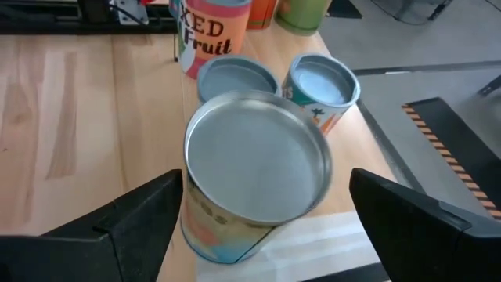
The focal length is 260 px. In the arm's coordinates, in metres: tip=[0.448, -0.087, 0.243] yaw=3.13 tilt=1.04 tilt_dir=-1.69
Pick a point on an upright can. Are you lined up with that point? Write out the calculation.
Upright can: at (254, 172)
Where the gripper would land if lowered straight down: (273, 184)
Offset right in the image ~ -0.009 m
Offset up in the image ~ 0.002 m
Image right, in the arm's axes = (cos(yaw), sin(yaw)) = (cos(3.13), sin(3.13)) = (-1.000, 0.012)
Image up, in the arm's axes = (-sin(yaw), cos(yaw)) = (-0.012, -1.000)
Move = offset right * image right + offset up * image up = -0.009 * (-1.000, 0.012) + 0.002 * (-0.012, -1.000) = (0.009, -0.002) m
Target = tip + move = (0.448, -0.087) + (0.009, -0.002) = (0.457, -0.089) m
Distance to move = sqrt(0.009**2 + (-0.002)**2) = 0.009 m
Lined up (within 0.02 m)? 0.009 < 0.02, so yes
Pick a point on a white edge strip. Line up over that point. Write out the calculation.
White edge strip: at (314, 242)
Where the gripper would land if lowered straight down: (273, 184)
Offset right in the image ~ 0.059 m
Offset up in the image ~ 0.008 m, ignoring height (the point only appears below the landing spot because of the viewpoint)
Image right, in the arm's axes = (cos(yaw), sin(yaw)) = (cos(3.13), sin(3.13)) = (-1.000, 0.012)
Image up, in the arm's axes = (-sin(yaw), cos(yaw)) = (-0.012, -1.000)
Move = offset right * image right + offset up * image up = 0.059 * (-1.000, 0.012) + 0.008 * (-0.012, -1.000) = (-0.059, -0.007) m
Target = tip + move = (0.448, -0.087) + (-0.059, -0.007) = (0.389, -0.094) m
Distance to move = sqrt((-0.059)**2 + (-0.007)**2) = 0.059 m
Lined up before moving (within 0.02 m)? 0.059 >= 0.02, so no
